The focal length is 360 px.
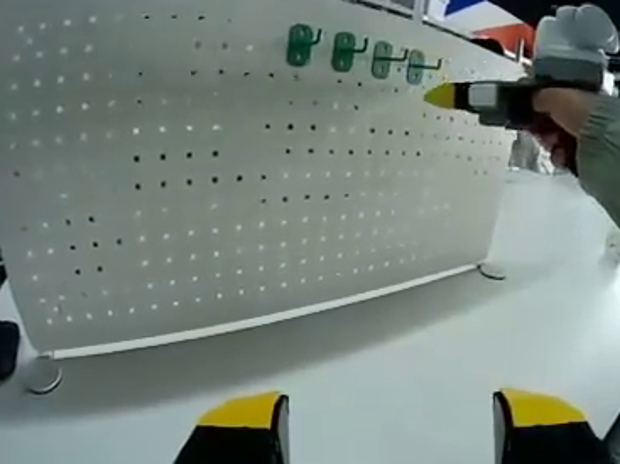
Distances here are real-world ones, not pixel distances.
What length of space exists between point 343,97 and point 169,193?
205 millimetres

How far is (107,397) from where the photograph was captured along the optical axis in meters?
0.288

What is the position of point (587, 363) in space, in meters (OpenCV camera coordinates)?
(0.341, 0.175, 0.330)

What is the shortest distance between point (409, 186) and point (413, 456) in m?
0.328

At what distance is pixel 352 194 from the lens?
41.9 centimetres

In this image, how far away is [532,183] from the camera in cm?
143.7

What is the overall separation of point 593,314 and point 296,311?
1.538 ft

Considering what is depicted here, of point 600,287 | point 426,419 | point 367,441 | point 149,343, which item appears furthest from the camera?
point 600,287

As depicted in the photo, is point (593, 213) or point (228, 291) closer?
point (228, 291)

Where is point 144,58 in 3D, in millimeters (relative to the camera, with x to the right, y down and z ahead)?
(-155, -149, 267)

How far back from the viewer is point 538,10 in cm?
315.7

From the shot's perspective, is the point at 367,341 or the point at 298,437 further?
the point at 367,341

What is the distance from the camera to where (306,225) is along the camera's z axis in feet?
1.333

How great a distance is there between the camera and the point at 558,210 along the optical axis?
1.033m

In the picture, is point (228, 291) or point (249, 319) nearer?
point (228, 291)

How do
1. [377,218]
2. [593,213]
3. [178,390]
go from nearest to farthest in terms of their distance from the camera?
1. [178,390]
2. [377,218]
3. [593,213]

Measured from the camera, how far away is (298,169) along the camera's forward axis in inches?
14.81

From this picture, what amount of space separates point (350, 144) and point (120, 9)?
28.6 centimetres

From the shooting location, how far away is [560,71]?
215 millimetres

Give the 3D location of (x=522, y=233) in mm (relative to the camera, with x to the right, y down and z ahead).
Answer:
(525, 5, 777)

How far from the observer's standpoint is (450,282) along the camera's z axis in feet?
1.771

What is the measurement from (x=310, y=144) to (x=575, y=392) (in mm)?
409

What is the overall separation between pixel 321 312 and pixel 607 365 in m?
0.392
